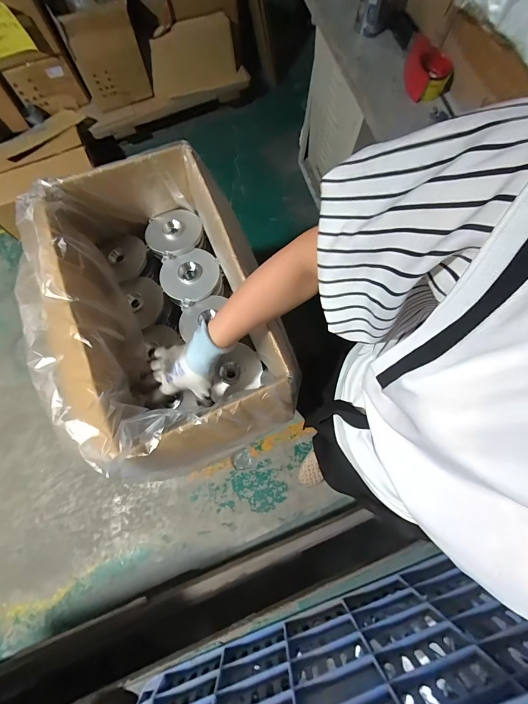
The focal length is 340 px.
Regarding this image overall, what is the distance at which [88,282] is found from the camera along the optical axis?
53.3cm

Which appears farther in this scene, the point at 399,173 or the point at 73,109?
the point at 73,109

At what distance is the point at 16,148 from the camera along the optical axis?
4.351 feet

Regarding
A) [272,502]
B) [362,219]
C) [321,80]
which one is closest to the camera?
[362,219]

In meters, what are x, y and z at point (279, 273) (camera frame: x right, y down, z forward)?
(0.017, -0.086, 0.369)

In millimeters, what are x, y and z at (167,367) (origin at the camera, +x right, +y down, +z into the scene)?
(-143, 23, 500)

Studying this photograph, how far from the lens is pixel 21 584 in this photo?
112.7 centimetres

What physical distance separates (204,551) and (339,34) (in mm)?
1612

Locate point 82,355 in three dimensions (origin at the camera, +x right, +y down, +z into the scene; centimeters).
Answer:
(-24.9, 0.5, 46.5)

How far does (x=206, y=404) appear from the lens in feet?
1.712

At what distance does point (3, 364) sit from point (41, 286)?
1.149m

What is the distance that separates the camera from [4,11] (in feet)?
3.743

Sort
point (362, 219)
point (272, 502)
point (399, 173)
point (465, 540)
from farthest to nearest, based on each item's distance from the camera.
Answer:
point (272, 502)
point (465, 540)
point (362, 219)
point (399, 173)

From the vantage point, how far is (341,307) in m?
0.294

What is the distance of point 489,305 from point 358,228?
10.6cm

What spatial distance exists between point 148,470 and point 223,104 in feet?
5.850

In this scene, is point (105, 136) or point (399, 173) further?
point (105, 136)

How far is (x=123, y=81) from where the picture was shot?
1431mm

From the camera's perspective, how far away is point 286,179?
1.539 metres

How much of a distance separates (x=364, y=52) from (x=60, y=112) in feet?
4.459

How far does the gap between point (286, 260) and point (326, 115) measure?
1.043 meters

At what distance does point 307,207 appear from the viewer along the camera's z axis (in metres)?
1.592

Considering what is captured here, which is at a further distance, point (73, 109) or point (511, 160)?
point (73, 109)
